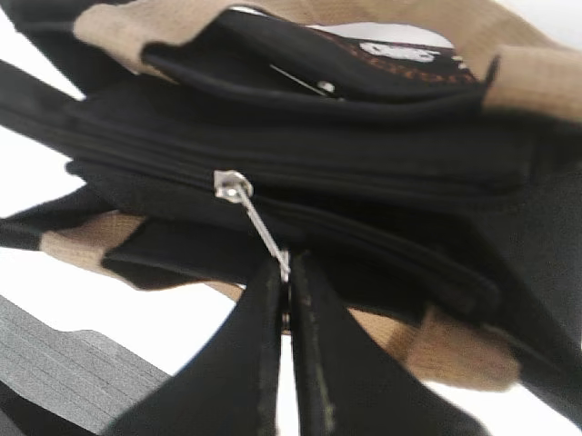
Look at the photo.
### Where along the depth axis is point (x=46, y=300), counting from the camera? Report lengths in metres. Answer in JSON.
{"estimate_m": 0.422}

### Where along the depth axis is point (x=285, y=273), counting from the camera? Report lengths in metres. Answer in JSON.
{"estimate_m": 0.107}

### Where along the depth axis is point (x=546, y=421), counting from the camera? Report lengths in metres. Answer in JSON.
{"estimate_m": 0.261}

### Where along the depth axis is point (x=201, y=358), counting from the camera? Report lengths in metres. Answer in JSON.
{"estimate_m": 0.074}

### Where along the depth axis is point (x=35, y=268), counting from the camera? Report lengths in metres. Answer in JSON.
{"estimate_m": 0.424}

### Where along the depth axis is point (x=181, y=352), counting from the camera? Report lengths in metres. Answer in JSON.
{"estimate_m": 0.368}

